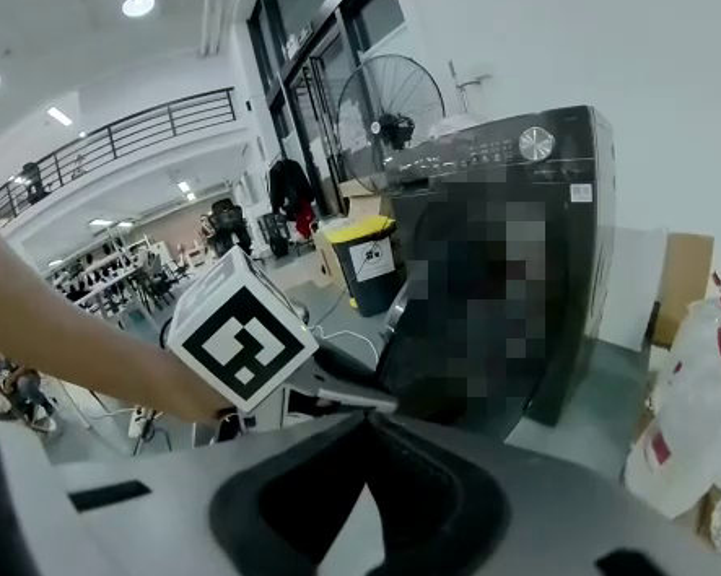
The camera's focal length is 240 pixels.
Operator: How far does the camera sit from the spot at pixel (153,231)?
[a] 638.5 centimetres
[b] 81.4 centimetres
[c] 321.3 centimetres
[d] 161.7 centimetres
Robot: [a]
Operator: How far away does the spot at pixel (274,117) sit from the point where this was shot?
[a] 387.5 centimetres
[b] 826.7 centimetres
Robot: [a]
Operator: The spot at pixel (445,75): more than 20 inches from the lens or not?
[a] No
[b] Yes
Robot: [b]
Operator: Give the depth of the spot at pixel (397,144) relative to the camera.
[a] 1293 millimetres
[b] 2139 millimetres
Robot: [a]
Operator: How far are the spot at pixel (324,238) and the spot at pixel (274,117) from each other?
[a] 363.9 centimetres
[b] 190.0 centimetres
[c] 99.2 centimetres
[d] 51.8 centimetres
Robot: [a]
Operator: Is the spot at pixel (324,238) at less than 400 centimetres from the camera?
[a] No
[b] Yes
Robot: [b]
